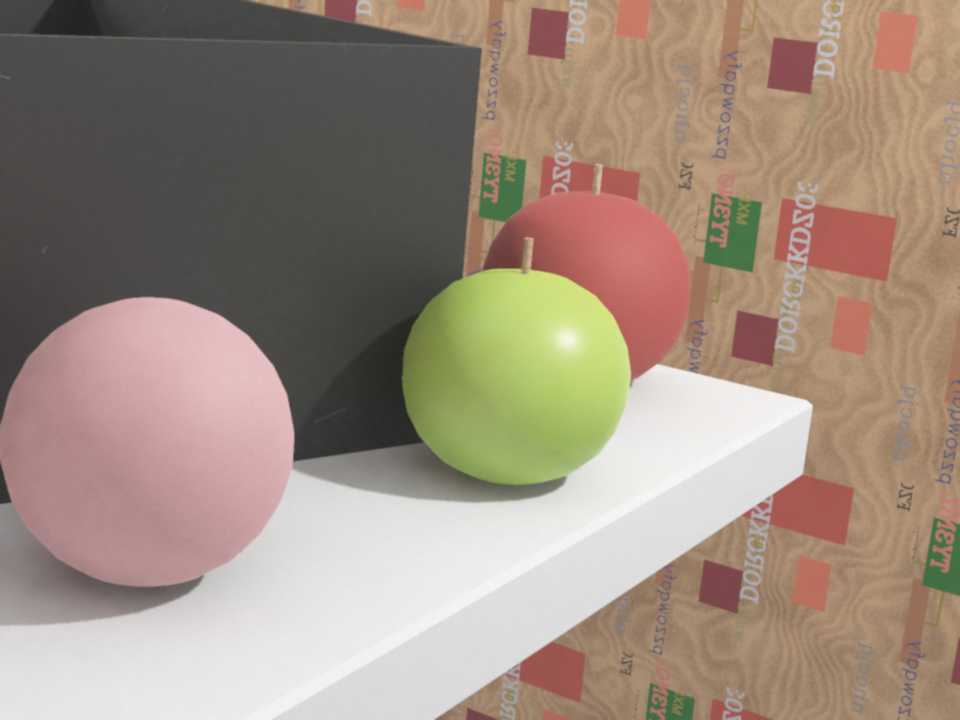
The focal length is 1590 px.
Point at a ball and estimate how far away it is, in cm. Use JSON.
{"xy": [146, 442], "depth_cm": 33.8}
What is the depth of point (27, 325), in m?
0.405
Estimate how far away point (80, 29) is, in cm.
69.3
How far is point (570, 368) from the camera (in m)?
0.431
